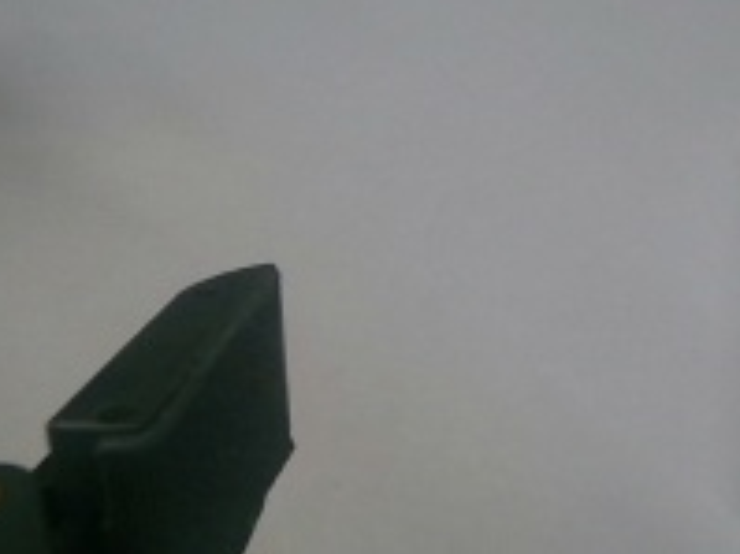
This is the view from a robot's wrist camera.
- Which has the lower depth value, pixel x=507, y=433 or pixel x=87, y=120?
- pixel x=507, y=433
- How much distance separates the camera from pixel x=68, y=351? No need to be exact.
- approximately 28 centimetres
- Tell me the distance from the camera to pixel x=61, y=87. No need to be exact.
- approximately 40 centimetres
